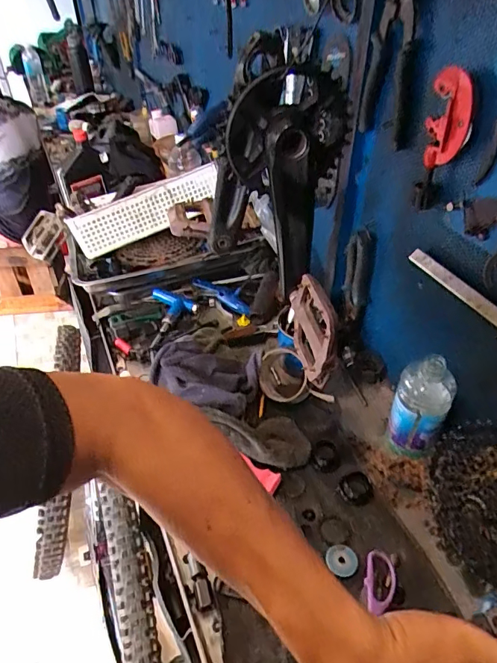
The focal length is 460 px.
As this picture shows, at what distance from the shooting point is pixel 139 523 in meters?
0.818

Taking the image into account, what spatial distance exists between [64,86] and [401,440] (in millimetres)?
2328

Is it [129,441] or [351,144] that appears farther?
[351,144]

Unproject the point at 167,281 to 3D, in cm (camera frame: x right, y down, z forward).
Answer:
(-16.6, -10.2, 93.6)

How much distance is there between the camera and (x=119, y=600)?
2.553 ft

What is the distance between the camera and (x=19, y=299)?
2.354 m

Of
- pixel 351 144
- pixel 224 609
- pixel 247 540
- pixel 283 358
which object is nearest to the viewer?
pixel 247 540

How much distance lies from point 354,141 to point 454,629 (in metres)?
0.604

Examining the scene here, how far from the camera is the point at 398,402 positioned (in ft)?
2.071

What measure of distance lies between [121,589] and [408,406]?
573 mm

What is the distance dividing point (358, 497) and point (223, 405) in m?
0.226

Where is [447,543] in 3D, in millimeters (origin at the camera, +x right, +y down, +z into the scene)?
(249, 264, 571)

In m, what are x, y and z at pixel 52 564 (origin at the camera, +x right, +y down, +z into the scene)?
(-0.473, 0.563, 1.103)

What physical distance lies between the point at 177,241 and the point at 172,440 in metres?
0.699

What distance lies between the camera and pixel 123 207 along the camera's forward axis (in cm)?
87.2

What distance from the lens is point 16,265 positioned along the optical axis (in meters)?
2.152

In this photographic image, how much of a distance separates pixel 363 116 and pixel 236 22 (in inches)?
17.48

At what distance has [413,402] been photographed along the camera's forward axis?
618 mm

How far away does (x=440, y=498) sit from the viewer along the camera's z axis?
554mm

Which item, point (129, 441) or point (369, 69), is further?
point (369, 69)

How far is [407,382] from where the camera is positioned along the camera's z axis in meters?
0.619

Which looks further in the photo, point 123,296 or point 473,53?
point 123,296

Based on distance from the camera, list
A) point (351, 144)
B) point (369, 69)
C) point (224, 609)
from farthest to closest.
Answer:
point (351, 144)
point (369, 69)
point (224, 609)
